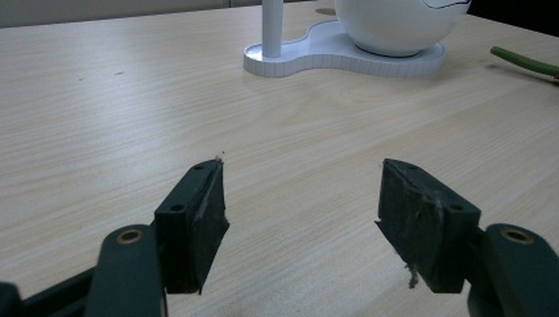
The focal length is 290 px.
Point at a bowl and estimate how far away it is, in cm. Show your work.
Pixel: (393, 28)
Edge pixels: (344, 28), (452, 28)
Span in pixels = 452 - 344 = 108 px
Actual span ≈ 10.4 cm
Distance = focal length × actual span / span in pixels = 290 × 10.4 / 108 = 27.9 cm
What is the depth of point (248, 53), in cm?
29.5
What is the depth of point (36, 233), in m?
0.137
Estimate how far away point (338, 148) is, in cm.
20.3
